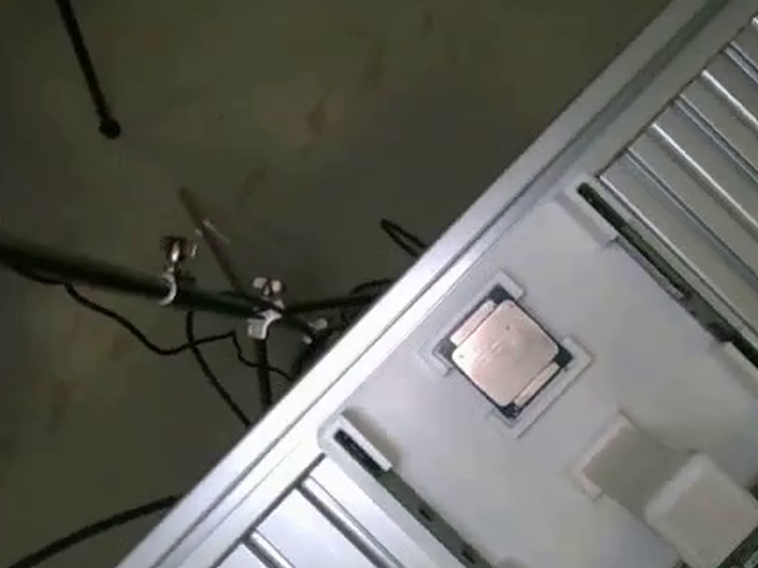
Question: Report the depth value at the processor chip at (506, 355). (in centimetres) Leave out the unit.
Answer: 34.4

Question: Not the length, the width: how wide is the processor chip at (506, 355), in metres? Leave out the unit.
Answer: 0.051

